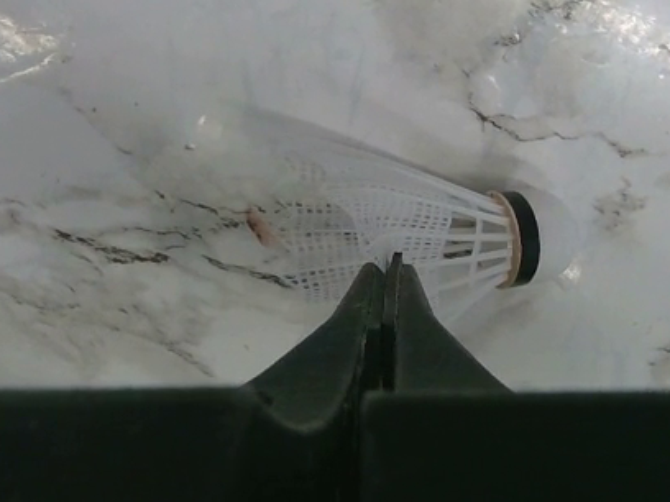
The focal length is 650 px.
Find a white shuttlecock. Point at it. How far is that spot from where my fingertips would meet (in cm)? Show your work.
Where the fingertips would meet: pixel (390, 282), depth ~ 14.9 cm
White shuttlecock: pixel (348, 209), depth ~ 18.4 cm
Ahead = object depth - fingertip depth = 18.4 - 14.9 = 3.5 cm
Right of the fingertips ~ -1.3 cm
Down from the fingertips ~ -1.6 cm
Total distance = sqrt(ahead**2 + right**2 + down**2) = sqrt(3.5**2 + (-1.3)**2 + (-1.6)**2) = 4.1 cm
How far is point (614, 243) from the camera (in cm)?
19.9
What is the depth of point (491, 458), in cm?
3.2
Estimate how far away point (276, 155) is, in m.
0.177
